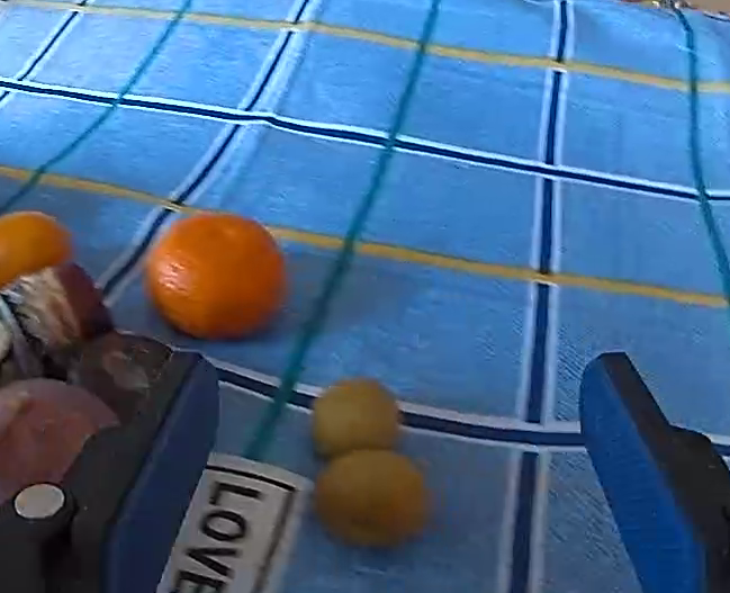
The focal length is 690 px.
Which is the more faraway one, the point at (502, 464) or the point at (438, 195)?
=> point at (438, 195)
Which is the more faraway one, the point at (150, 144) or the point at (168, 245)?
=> point at (150, 144)
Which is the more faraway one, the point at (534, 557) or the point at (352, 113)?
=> point at (352, 113)
